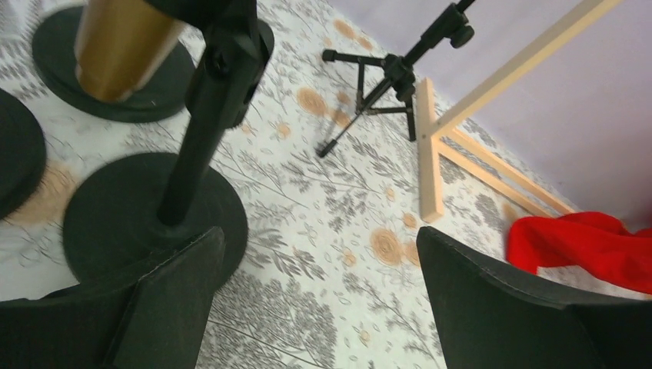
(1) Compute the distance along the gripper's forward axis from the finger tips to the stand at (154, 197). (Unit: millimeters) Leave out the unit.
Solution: 50
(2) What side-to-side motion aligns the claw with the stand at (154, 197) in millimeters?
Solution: left: 110
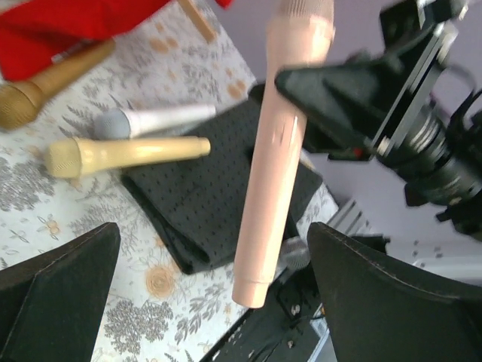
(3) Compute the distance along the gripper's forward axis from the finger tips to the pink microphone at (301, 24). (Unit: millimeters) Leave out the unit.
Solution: 137
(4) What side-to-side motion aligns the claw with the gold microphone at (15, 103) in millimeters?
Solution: left: 220
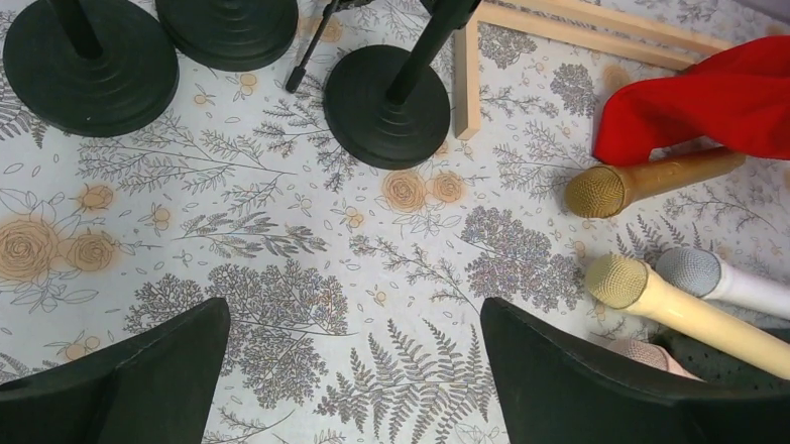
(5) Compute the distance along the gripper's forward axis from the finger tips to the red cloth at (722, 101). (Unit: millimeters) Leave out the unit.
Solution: 281
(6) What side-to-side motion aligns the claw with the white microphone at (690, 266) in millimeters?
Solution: right: 294
